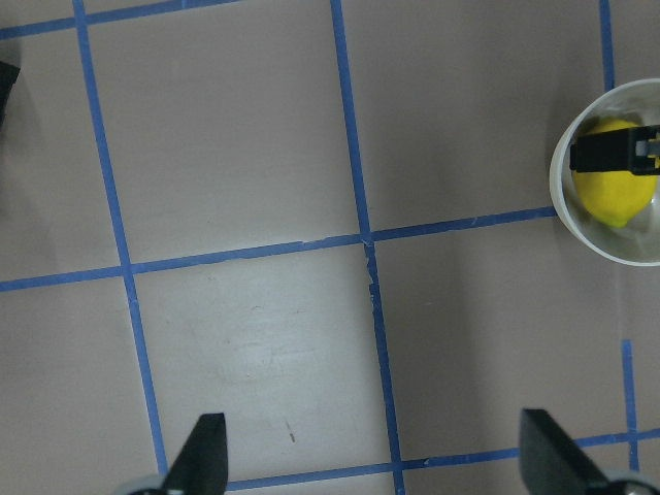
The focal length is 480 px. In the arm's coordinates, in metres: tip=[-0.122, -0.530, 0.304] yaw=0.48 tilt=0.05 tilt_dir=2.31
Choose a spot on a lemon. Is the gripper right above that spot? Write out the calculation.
Lemon: at (617, 195)
Spot straight below the gripper: (351, 285)
Error right in the picture ≈ 0.223 m
Error up in the picture ≈ 0.080 m
Picture right, in the arm's axes = (cos(yaw), sin(yaw)) = (cos(0.48), sin(0.48)) = (0.887, 0.462)
Picture up, in the arm's axes = (-sin(yaw), cos(yaw)) = (-0.462, 0.887)
Move = error right × picture right + error up × picture up = 0.223 × (0.887, 0.462) + 0.080 × (-0.462, 0.887) = (0.161, 0.174) m
Goal = tip + move = (-0.122, -0.530) + (0.161, 0.174) = (0.039, -0.356) m
Distance to move = √(0.161² + 0.174²) = 0.237 m
Lined up (within 0.02 m)? 0.237 ≥ 0.02, so no
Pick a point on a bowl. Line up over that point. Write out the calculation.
Bowl: at (633, 244)
Spot straight below the gripper: (351, 285)
Error right in the picture ≈ 0.256 m
Error up in the picture ≈ 0.036 m
Picture right, in the arm's axes = (cos(yaw), sin(yaw)) = (cos(0.48), sin(0.48)) = (0.887, 0.462)
Picture up, in the arm's axes = (-sin(yaw), cos(yaw)) = (-0.462, 0.887)
Move = error right × picture right + error up × picture up = 0.256 × (0.887, 0.462) + 0.036 × (-0.462, 0.887) = (0.210, 0.150) m
Goal = tip + move = (-0.122, -0.530) + (0.210, 0.150) = (0.088, -0.380) m
Distance to move = √(0.210² + 0.150²) = 0.258 m
Lined up before moving (within 0.02 m)? 0.258 ≥ 0.02, so no
